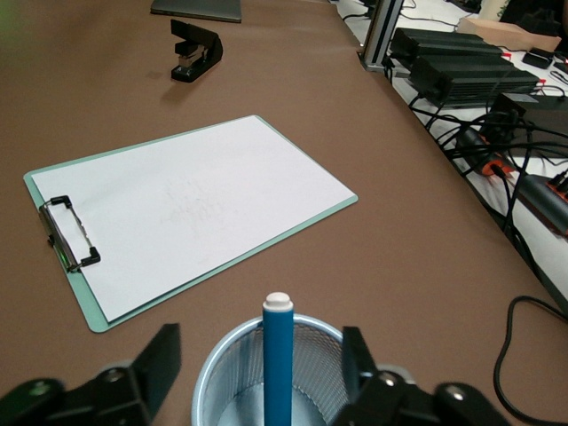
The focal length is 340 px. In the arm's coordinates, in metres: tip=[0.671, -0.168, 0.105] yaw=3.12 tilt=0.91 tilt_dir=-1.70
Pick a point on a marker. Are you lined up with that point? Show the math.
Marker: pixel (278, 364)
Spot straight below the gripper: (262, 345)
Offset right in the image ≈ 0.008 m
Offset up in the image ≈ -0.006 m
Image right, in the arm's axes = (cos(yaw), sin(yaw)) = (cos(3.12), sin(3.12)) = (-1.000, 0.022)
Image up, in the arm's axes = (-sin(yaw), cos(yaw)) = (-0.022, -1.000)
Move = offset right · image right + offset up · image up = 0.008 · (-1.000, 0.022) + (-0.006) · (-0.022, -1.000) = (-0.008, 0.006) m
Target = tip + move = (0.671, -0.168) + (-0.008, 0.006) = (0.663, -0.162) m
Length of the move = √((-0.008)² + 0.006²) = 0.010 m
Lined up (within 0.02 m)? 0.010 < 0.02, so yes
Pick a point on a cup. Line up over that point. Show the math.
Cup: pixel (221, 367)
Spot straight below the gripper: (262, 345)
Offset right in the image ≈ -0.020 m
Offset up in the image ≈ -0.002 m
Image right, in the arm's axes = (cos(yaw), sin(yaw)) = (cos(3.12), sin(3.12)) = (-1.000, 0.022)
Image up, in the arm's axes = (-sin(yaw), cos(yaw)) = (-0.022, -1.000)
Move = offset right · image right + offset up · image up = -0.020 · (-1.000, 0.022) + (-0.002) · (-0.022, -1.000) = (0.020, 0.002) m
Target = tip + move = (0.671, -0.168) + (0.020, 0.002) = (0.691, -0.166) m
Length of the move = √(0.020² + 0.002²) = 0.02010 m
Lined up before moving (within 0.02 m)? 0.02010 ≥ 0.02, so no
